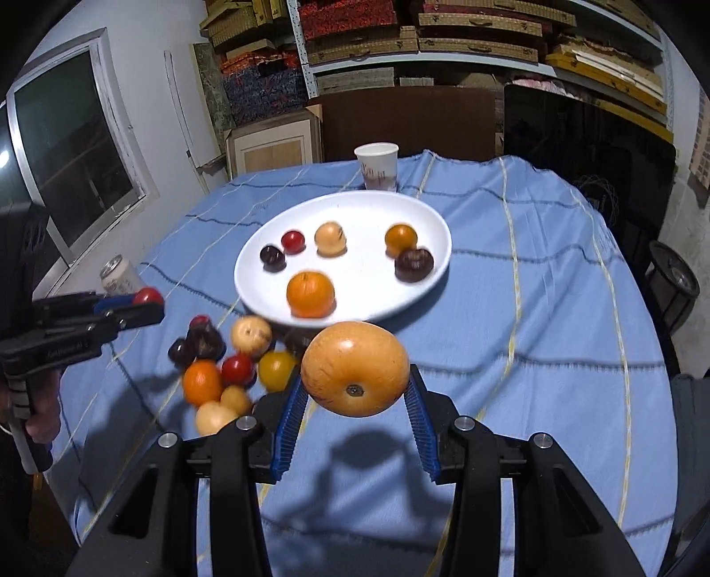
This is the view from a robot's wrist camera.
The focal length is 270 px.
* **the pale orange fruit near 355,375 width estimate:** 4.2cm
* **measured depth of the white plate near 359,277:** 30.5cm
* **real distance the blue-clothed counter near 533,337 to the white plate near 359,277:** 19.3cm
